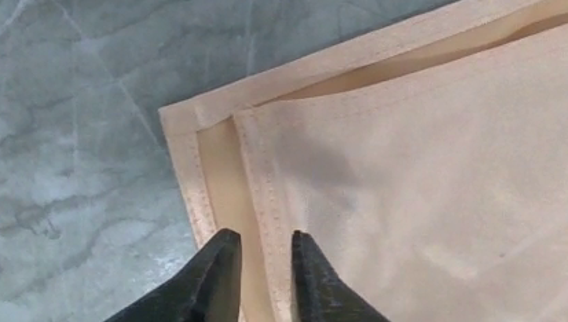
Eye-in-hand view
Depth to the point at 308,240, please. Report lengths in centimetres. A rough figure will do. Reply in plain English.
I'd estimate 13 cm.

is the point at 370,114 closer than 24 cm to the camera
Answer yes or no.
yes

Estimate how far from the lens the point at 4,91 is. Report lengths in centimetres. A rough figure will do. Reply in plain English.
It's 16 cm away.

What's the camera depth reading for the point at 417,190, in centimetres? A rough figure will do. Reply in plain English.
Looks like 18 cm.

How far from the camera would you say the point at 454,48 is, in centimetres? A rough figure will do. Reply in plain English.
Its depth is about 17 cm.

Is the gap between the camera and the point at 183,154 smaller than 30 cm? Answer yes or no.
yes

